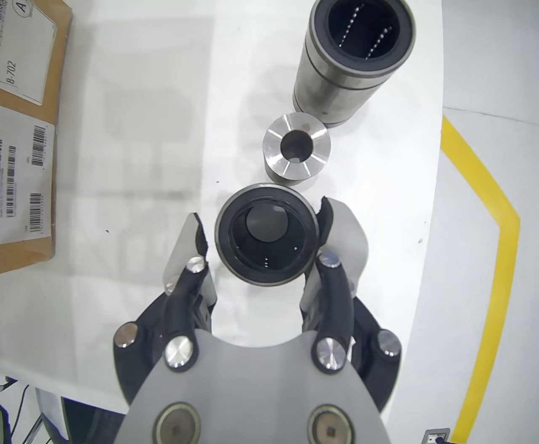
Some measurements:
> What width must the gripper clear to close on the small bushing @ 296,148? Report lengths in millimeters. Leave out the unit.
37
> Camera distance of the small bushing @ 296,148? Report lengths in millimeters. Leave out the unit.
115
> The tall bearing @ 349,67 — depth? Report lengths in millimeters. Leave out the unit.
86
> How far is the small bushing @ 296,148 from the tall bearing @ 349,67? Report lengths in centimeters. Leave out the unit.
4.5
